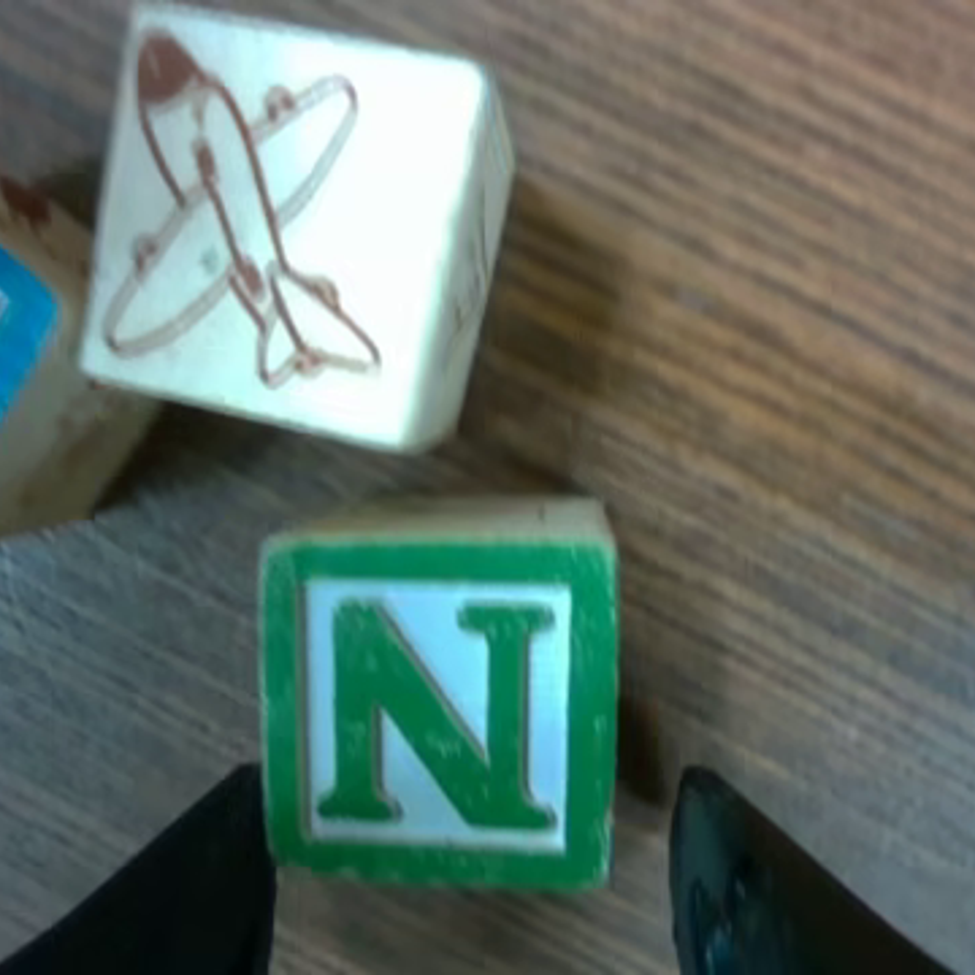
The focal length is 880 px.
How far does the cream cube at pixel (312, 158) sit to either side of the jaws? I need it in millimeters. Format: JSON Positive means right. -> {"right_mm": -12}
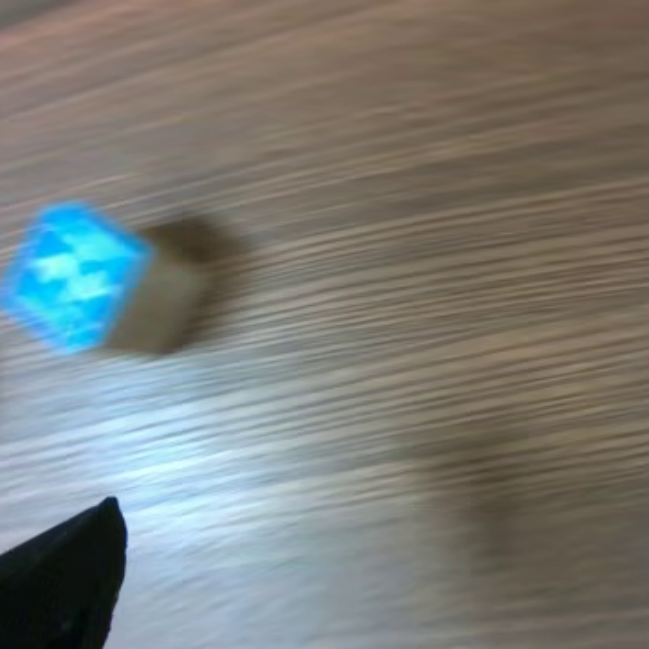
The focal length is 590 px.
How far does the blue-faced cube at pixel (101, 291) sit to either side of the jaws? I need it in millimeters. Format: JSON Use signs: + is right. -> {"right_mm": -74}
